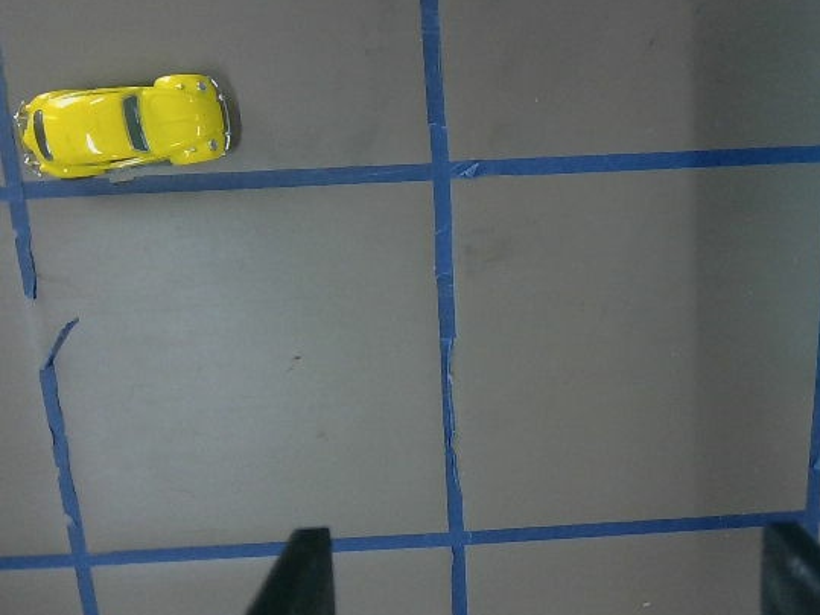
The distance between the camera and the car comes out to thirty-seven centimetres.
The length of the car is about eleven centimetres.
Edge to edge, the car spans four centimetres.
